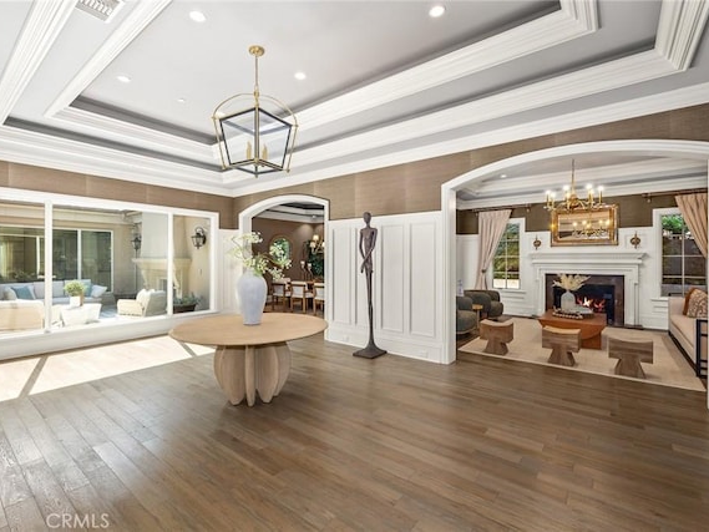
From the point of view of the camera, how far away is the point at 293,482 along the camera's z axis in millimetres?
2091

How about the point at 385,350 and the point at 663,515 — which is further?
the point at 385,350

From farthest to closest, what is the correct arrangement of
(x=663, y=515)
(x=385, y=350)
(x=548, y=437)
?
1. (x=385, y=350)
2. (x=548, y=437)
3. (x=663, y=515)

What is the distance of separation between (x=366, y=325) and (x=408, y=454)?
2815mm

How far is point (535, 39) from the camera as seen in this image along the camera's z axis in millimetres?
2706

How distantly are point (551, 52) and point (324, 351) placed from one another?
4207mm

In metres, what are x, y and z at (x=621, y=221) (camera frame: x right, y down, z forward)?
(5.35, -0.90, 7.13)

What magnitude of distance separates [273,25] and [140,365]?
4.15 m

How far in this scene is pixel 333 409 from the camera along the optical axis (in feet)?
10.2

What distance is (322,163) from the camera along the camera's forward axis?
5.28 meters

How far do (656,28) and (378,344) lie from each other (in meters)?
4.25

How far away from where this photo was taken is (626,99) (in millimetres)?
3323

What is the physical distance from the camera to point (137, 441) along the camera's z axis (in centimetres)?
252

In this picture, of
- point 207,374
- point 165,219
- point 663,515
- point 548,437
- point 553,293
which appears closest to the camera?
point 663,515

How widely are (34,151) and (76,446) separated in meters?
4.23

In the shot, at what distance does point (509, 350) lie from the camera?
5159 mm

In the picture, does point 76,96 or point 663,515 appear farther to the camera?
point 76,96

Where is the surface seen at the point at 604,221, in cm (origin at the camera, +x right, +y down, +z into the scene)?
(487, -88, 690)

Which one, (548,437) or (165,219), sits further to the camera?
(165,219)

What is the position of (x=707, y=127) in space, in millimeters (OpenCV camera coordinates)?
(3072, -1208, 3121)

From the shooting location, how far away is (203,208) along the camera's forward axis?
673cm

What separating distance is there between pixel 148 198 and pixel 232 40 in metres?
4.12

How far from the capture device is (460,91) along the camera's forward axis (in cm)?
346
